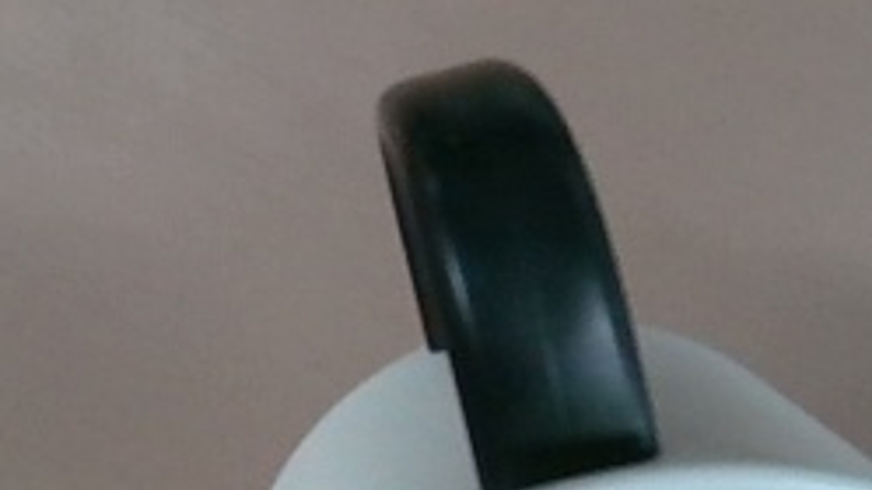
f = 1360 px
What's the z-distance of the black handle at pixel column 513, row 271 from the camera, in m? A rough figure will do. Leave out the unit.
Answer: 0.11
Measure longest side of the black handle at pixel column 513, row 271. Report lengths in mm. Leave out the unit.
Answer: 38
